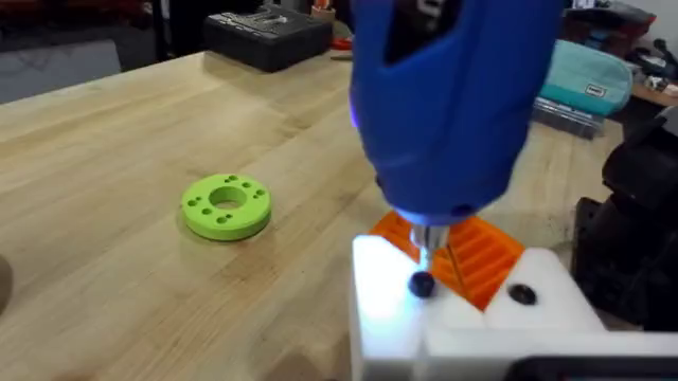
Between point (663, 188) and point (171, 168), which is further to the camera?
point (171, 168)

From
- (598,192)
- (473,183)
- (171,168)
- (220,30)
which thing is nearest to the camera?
(473,183)

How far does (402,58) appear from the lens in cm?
10.6

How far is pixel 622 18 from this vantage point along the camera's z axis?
63.82 inches

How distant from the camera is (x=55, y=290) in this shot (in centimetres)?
30.7

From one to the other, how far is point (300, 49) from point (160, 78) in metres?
0.274

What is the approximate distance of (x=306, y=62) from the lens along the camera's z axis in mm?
791

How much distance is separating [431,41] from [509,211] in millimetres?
444

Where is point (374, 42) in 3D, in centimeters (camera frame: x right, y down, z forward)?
(1.1, -4.3, 10.9)

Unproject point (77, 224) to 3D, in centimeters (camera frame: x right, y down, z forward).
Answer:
(-24.3, 2.9, 36.3)

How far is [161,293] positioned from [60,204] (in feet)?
0.518

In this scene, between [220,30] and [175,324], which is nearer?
[175,324]

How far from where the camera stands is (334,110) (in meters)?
0.640

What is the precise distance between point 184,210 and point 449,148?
31.8 centimetres

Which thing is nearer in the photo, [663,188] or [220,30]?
[663,188]

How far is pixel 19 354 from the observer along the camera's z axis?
266 millimetres

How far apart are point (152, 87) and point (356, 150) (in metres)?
0.338

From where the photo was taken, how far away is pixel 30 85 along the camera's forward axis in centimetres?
126.0

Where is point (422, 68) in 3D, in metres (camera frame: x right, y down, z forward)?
(0.023, -0.034, 0.103)

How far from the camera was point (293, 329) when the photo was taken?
1.029 ft

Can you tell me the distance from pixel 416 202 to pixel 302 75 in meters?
0.657

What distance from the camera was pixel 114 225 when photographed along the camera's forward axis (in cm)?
37.0

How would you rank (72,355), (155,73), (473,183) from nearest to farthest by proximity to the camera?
1. (473,183)
2. (72,355)
3. (155,73)
